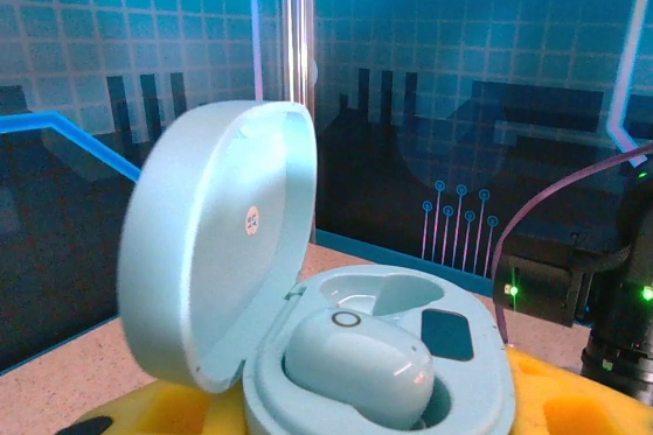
Question: I need the pale blue charging case seen at [473, 425] at the seated earbud. Do I move it left or right in the picture?
Answer: left

Question: Is the seated earbud too wide for fingers limited to a 30 mm opening? Return a boolean.
Answer: false

